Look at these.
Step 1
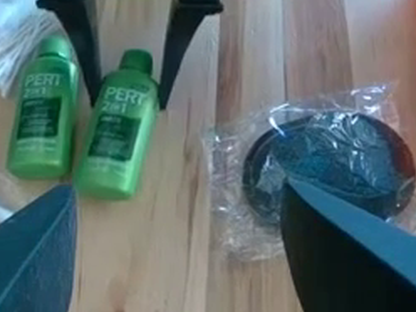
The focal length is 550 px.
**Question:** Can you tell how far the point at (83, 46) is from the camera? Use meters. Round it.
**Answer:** 0.32 m.

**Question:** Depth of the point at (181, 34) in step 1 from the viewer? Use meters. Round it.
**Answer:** 0.32 m.

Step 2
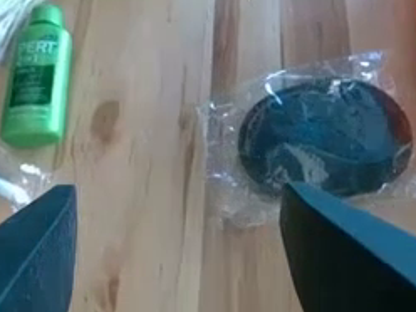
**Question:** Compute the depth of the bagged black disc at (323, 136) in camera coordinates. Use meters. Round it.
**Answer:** 0.32 m.

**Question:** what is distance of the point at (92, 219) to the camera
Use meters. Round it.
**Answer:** 0.31 m.

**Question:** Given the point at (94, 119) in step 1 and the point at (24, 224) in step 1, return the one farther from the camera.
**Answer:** The point at (94, 119) in step 1.

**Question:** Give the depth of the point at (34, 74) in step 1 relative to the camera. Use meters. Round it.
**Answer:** 0.34 m.

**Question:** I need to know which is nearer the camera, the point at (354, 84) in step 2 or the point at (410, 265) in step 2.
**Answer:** The point at (410, 265) in step 2.

